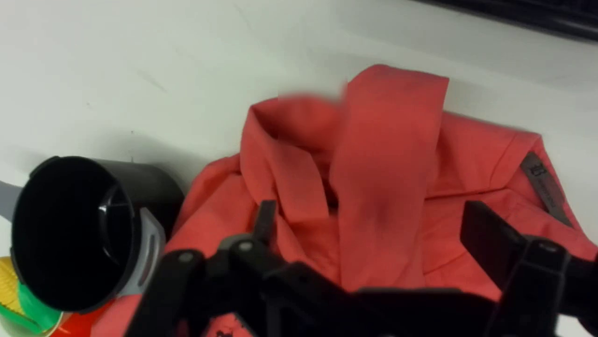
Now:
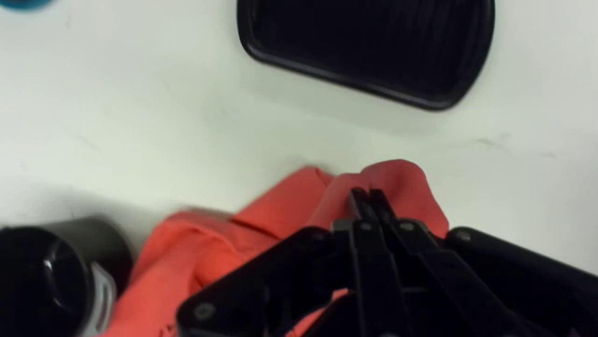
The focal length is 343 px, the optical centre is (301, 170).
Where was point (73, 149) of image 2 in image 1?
[138, 87]
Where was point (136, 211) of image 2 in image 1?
[197, 162]
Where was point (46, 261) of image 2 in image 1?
[100, 207]
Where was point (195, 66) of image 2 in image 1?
out of view
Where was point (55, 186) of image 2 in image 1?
[117, 128]
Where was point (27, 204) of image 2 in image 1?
[89, 145]
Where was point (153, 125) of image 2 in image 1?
[224, 63]
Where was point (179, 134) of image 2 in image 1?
[252, 74]
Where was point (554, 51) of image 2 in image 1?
out of view
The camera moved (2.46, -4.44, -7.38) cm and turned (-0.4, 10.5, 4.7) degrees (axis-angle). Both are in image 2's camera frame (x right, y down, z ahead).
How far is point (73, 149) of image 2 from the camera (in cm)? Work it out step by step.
Match in image 1: (138, 87)
Lens distortion: small
Without the rotation = (138, 87) rotated by (0.4, -10.5, -4.7) degrees = (45, 93)
Shift in y = 93 - 149 = -56 px
Pixels from centre = 93 - 170 = -77 px
Depth = (focal length · move down - pixels from centre · move ahead) / shift = (343 · (-4.44) - (-77) · (-7.38)) / (-56) = (-1522.92 - 568.26) / (-56) = -2091.18 / (-56) = 37.3 cm
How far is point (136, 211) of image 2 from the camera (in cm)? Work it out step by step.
Match in image 1: (197, 162)
Lens distortion: small
Without the rotation = (197, 162) rotated by (0.4, -10.5, -4.7) degrees = (123, 171)
Shift in y = 171 - 211 = -40 px
Pixels from centre = 171 - 170 = 1 px
Depth = (focal length · move down - pixels from centre · move ahead) / shift = (343 · (-4.44) - 1 · (-7.38)) / (-40) = (-1522.92 - (-7.38)) / (-40) = -1515.54 / (-40) = 37.9 cm
